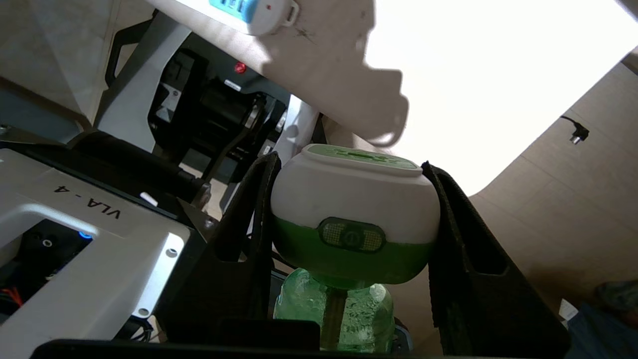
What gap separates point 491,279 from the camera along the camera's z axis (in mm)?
74

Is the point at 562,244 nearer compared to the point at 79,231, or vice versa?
the point at 79,231

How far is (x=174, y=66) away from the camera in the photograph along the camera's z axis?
0.800m

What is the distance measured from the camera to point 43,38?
1.011 m

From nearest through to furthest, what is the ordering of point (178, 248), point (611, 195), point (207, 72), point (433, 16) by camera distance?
point (433, 16) → point (178, 248) → point (207, 72) → point (611, 195)

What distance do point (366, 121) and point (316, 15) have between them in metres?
0.105

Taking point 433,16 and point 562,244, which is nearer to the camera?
point 433,16

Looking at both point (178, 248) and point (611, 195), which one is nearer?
point (178, 248)

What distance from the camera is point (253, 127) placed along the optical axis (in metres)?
0.882

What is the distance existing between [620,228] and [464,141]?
1528 millimetres

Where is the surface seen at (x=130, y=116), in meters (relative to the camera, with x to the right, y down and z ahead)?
(-0.513, -0.172, 0.859)

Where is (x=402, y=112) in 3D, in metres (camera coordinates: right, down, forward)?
(0.079, -0.065, 0.308)

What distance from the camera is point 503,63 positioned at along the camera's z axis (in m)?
0.281

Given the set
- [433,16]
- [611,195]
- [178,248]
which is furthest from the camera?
[611,195]

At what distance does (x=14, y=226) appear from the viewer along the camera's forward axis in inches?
11.09

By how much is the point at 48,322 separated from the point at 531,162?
56.28 inches

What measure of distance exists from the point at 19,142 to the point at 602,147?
1600 mm

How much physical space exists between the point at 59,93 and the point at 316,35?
1.236 m

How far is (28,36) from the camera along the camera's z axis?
3.326 feet

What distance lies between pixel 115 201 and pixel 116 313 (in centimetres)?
11.5

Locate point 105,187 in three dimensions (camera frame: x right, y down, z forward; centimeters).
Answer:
(-22.9, 0.7, 33.9)

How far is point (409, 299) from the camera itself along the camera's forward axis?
1566mm

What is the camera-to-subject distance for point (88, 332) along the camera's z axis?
250 mm
